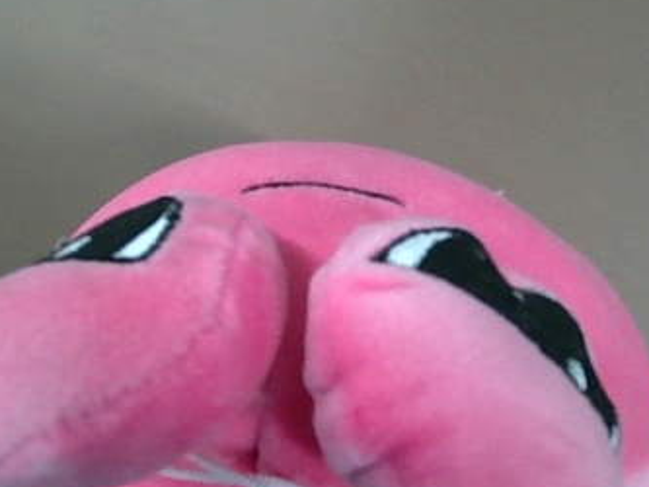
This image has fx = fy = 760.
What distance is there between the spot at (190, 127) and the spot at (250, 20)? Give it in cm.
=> Approximately 5.1 centimeters
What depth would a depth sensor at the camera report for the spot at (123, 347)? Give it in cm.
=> Approximately 10.9 centimeters
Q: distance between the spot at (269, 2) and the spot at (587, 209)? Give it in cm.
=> Approximately 15.7 centimeters
